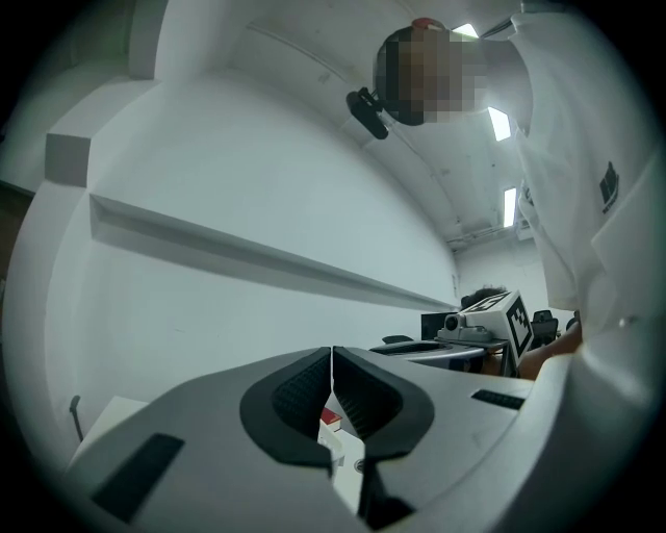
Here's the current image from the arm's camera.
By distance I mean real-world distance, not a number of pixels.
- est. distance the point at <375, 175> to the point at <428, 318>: 173 centimetres
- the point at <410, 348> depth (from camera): 18 centimetres
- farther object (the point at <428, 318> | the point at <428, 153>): the point at <428, 153>
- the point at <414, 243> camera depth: 198 centimetres
